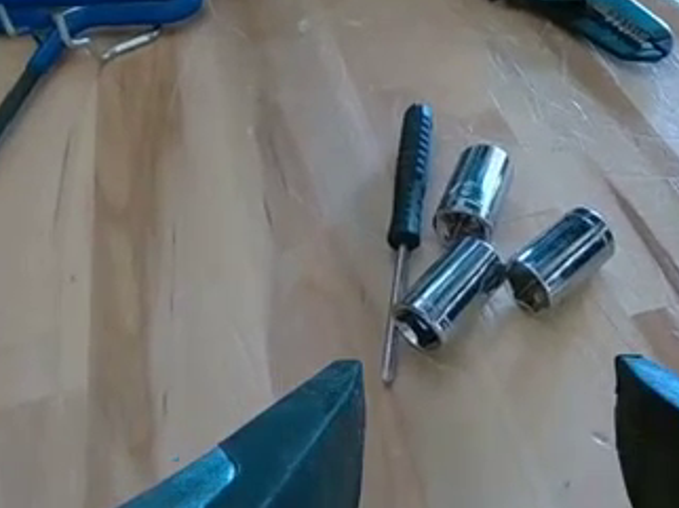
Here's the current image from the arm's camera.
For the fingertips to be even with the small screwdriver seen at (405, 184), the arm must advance 10.0 centimetres.
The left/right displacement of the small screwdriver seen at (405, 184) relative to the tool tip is 1.7 centimetres to the left.
